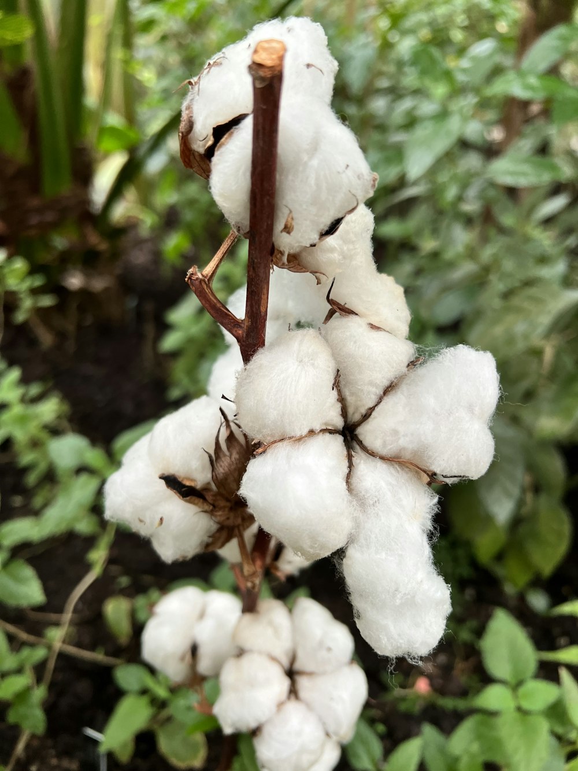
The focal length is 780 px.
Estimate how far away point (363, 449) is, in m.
0.244
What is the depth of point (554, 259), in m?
0.520
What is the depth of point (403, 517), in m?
0.236
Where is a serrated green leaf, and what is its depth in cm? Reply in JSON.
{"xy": [507, 649], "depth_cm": 38.1}
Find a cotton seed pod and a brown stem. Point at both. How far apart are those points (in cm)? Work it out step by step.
Cotton seed pod: pixel (394, 561), depth ~ 23.4 cm
Brown stem: pixel (262, 188), depth ~ 21.6 cm
Offset across the image ~ 11.4 cm
Depth offset = 23.4 - 21.6 = 1.8 cm
Straight-line distance = sqrt(offset across the image**2 + depth offset**2) = sqrt(11.4**2 + 1.8**2) = 11.5 cm
